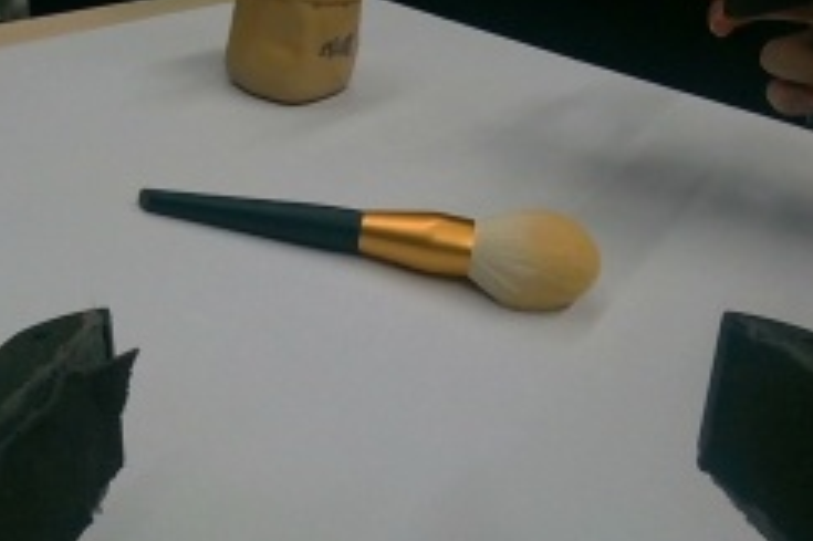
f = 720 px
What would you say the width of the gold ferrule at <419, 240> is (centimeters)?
roughly 2.2cm
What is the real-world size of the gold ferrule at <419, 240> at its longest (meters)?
roughly 0.046m
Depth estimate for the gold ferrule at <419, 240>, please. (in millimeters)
roughly 295mm
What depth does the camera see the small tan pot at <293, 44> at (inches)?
roughly 16.1in
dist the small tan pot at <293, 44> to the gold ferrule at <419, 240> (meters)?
roughly 0.177m
